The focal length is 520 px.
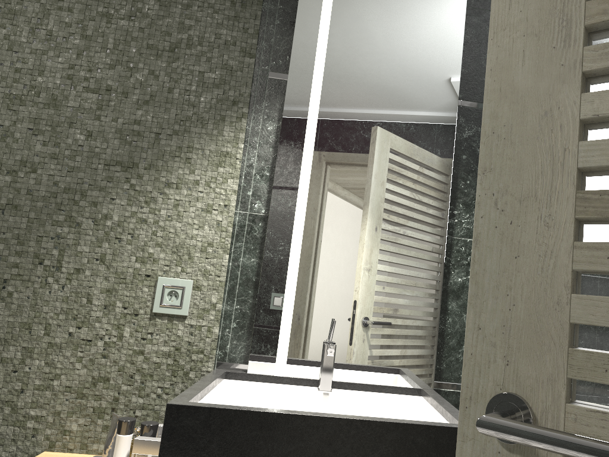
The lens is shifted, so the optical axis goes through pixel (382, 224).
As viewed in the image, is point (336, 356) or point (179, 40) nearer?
point (336, 356)

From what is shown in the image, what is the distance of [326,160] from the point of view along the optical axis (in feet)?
6.51

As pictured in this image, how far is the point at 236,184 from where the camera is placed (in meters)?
1.97

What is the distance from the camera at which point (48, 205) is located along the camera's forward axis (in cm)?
188

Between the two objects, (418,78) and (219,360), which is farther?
(418,78)

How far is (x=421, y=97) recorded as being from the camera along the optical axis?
2.06 meters

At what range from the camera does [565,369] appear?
63cm

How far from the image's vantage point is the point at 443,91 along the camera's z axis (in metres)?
2.08

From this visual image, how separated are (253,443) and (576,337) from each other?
0.93 metres

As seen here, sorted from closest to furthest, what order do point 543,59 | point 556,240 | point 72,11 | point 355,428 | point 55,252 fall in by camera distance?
point 556,240
point 543,59
point 355,428
point 55,252
point 72,11

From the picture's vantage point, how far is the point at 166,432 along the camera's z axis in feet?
4.14

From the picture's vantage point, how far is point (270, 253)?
1911mm

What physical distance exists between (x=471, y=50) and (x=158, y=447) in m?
1.85

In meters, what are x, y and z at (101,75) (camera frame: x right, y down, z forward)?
(-1.06, -0.57, 1.97)

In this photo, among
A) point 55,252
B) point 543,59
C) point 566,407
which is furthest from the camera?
point 55,252

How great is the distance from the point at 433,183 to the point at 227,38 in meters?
0.99

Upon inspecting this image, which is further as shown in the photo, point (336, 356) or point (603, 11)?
point (336, 356)

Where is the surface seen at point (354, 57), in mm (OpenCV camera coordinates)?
(-109, -660, 2054)

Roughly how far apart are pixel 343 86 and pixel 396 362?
3.52 ft

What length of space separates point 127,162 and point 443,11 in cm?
137

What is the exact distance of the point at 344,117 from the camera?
79.3 inches

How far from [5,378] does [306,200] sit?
3.94ft

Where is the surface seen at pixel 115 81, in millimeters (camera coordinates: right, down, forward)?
(-1012, -541, 1971)
